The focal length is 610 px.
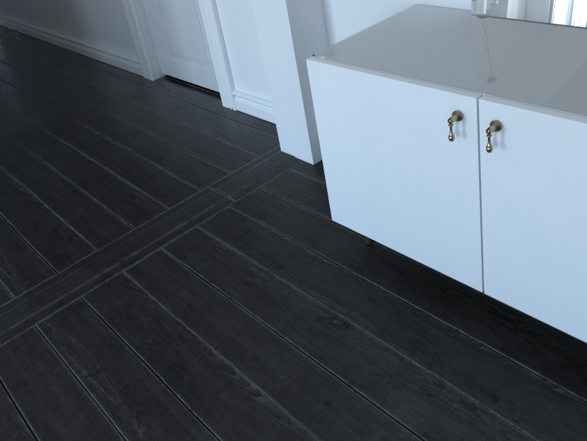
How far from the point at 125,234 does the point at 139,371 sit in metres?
0.76

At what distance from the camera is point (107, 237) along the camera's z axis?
256 cm

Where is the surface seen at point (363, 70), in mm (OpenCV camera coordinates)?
(199, -423, 1701)

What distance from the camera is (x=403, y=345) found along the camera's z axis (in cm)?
185

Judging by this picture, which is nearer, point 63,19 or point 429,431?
point 429,431

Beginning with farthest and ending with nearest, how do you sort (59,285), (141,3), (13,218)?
(141,3), (13,218), (59,285)

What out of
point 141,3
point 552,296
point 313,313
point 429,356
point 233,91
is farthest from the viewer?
point 141,3

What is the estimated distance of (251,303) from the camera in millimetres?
2099

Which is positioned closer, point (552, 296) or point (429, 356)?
point (552, 296)

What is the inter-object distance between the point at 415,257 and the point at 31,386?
4.08ft

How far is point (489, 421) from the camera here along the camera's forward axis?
1615mm

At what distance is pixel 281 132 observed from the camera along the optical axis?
2.82 m

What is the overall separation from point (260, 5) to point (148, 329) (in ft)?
4.40

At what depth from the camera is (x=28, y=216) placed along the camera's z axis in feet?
9.18

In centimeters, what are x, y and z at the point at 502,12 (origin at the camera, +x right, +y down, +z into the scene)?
(65, -64, 183)

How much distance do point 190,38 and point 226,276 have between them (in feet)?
6.02

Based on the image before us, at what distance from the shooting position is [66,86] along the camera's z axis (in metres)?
4.16

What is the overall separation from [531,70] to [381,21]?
2.42 meters

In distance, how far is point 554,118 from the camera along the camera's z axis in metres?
1.32

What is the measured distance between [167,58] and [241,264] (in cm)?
208

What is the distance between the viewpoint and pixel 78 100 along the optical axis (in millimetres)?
3914

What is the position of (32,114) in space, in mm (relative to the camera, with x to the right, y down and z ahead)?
(-1668, -673, 3842)

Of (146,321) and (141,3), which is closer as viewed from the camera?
(146,321)
